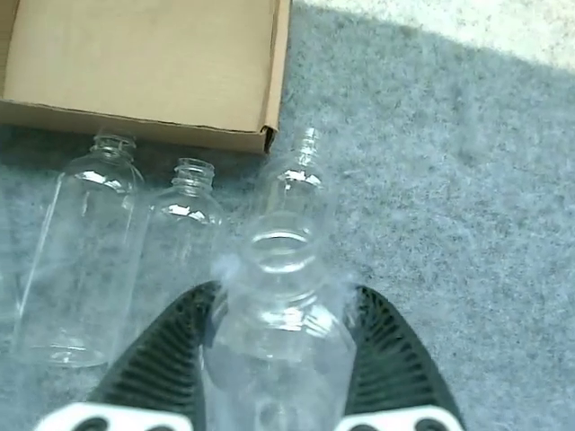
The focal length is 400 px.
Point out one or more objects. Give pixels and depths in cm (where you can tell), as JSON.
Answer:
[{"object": "clear bottle", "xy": [277, 345]}, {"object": "cardboard box", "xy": [145, 63], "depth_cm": 22.5}]

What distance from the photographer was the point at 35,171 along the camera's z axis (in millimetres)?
212

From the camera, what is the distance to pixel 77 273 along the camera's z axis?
206 millimetres

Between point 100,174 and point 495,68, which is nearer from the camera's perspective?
point 100,174

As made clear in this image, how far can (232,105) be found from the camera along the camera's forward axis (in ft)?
0.74

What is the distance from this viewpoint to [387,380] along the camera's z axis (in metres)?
0.09

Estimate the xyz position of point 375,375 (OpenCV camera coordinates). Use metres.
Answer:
(0.017, 0.035, 0.089)

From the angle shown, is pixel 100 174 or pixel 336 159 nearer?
pixel 100 174

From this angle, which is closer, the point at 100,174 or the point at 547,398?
the point at 100,174

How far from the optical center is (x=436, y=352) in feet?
0.71

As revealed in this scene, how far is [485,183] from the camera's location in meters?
0.23

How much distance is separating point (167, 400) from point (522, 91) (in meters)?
0.26

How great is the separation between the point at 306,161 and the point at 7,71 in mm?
167

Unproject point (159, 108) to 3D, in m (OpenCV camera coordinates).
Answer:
(-0.075, -0.059, 0.221)

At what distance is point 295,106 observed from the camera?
0.23 metres

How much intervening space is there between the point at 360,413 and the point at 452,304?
16.0 cm

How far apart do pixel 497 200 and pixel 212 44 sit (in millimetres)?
186

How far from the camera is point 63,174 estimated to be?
213mm
